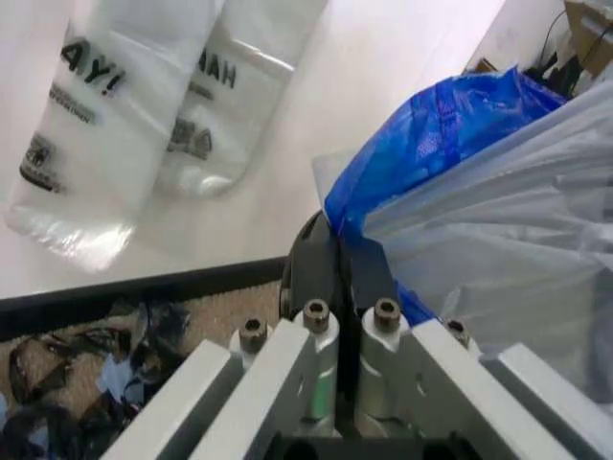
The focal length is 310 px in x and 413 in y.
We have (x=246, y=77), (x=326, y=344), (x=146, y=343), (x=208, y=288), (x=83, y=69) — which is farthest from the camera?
(x=208, y=288)

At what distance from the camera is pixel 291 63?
1.090 ft

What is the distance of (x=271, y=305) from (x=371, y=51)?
1.201 feet

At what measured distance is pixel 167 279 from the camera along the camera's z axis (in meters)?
0.45

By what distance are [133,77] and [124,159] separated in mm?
50

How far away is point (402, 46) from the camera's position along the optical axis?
0.45 m

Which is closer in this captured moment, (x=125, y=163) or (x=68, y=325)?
(x=125, y=163)

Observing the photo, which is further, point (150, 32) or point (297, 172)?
point (297, 172)

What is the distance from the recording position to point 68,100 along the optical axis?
0.20 metres

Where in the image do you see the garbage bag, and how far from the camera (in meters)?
[412,163], 0.129 meters

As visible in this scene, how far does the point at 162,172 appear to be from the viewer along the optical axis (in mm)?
339

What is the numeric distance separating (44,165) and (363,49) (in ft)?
1.16

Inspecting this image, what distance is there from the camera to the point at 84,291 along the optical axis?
15.07 inches

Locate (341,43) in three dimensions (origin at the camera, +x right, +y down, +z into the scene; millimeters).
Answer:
(45, -174, 380)

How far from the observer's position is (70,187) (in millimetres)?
226

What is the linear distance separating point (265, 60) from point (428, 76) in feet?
1.08

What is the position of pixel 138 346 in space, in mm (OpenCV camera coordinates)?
(-224, 114, 414)

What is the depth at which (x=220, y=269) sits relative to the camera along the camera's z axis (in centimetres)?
51.2
